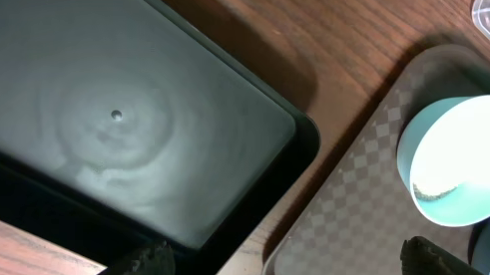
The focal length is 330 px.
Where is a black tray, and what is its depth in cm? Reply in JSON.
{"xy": [137, 145], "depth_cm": 26.2}
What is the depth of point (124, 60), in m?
0.24
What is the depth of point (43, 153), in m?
0.25
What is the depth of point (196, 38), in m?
0.24
